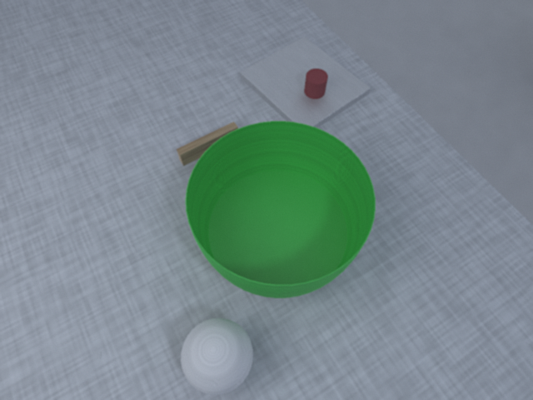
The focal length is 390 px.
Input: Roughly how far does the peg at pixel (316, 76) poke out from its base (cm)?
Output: 2.4
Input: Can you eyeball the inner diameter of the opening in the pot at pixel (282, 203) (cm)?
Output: 15.9
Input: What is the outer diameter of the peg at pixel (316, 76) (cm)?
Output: 2.6
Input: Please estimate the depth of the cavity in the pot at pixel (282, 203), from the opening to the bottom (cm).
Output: 6.9
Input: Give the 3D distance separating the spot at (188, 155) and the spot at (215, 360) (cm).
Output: 22.2
